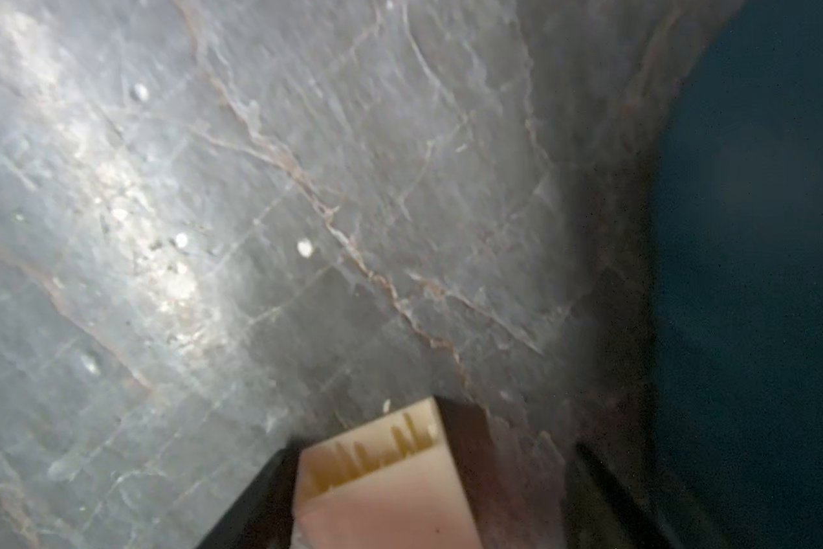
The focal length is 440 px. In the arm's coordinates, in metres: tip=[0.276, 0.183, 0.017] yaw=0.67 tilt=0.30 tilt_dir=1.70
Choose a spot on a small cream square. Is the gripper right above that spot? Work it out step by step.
Small cream square: at (381, 509)
Where the gripper would land: (418, 476)
Error right in the image ≈ -0.008 m
Error up in the image ≈ 0.001 m
Image right, in the arm's axes = (cos(yaw), sin(yaw)) = (cos(0.67), sin(0.67)) = (0.784, 0.621)
Image up, in the arm's axes = (-sin(yaw), cos(yaw)) = (-0.621, 0.784)
Move = error right · image right + error up · image up = -0.008 · (0.784, 0.621) + 0.001 · (-0.621, 0.784) = (-0.007, -0.004) m
Target = tip + move = (0.276, 0.183) + (-0.007, -0.004) = (0.269, 0.179) m
Length of the move = √((-0.007)² + (-0.004)²) = 0.008 m
Lined up (within 0.02 m)? 0.008 < 0.02, so yes
